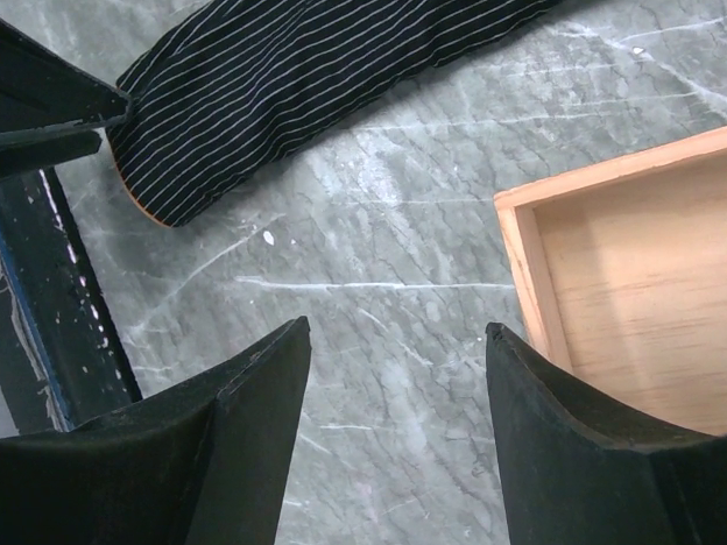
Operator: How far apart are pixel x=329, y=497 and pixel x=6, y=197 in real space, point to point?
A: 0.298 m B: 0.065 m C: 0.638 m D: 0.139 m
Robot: A: 0.298 m
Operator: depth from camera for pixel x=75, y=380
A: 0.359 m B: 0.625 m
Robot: A: 0.359 m
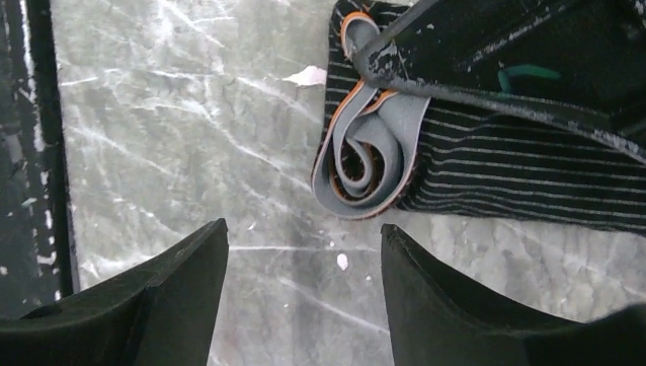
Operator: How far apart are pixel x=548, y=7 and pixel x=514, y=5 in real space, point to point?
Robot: 0.010 m
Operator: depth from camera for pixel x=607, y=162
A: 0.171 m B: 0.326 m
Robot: A: 0.171 m
